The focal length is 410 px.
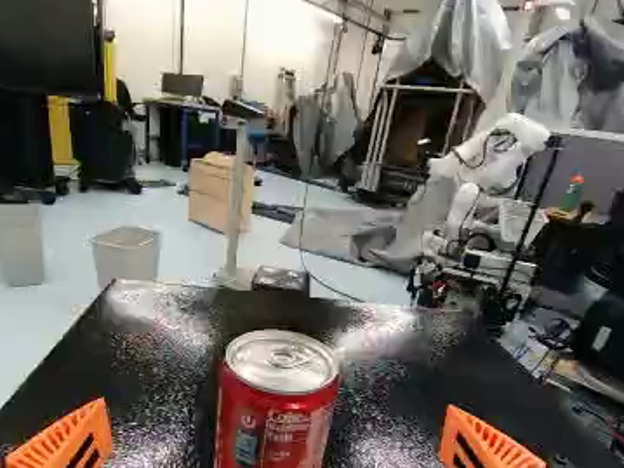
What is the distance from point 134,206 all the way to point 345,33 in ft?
19.975

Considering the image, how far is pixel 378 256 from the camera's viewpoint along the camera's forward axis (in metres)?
3.363

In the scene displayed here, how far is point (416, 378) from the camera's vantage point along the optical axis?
0.390 m

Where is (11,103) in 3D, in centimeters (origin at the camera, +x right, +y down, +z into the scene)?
(-252.7, -108.3, 360.3)

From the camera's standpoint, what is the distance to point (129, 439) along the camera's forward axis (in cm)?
25.8

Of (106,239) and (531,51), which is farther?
(531,51)

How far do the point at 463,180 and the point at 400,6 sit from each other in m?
7.394

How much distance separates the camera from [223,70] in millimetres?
7778

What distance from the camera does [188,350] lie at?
0.379 m

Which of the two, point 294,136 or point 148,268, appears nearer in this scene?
point 148,268

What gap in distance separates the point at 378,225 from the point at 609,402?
3.059 meters

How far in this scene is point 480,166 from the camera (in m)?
2.249

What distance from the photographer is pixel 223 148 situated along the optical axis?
724.7 centimetres

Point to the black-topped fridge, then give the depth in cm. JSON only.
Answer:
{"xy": [145, 444], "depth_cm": 25.6}

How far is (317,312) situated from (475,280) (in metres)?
1.977

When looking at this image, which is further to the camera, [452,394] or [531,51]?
[531,51]

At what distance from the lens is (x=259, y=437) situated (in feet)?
0.619

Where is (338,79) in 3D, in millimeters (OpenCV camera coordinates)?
(456, -2758, 8503)
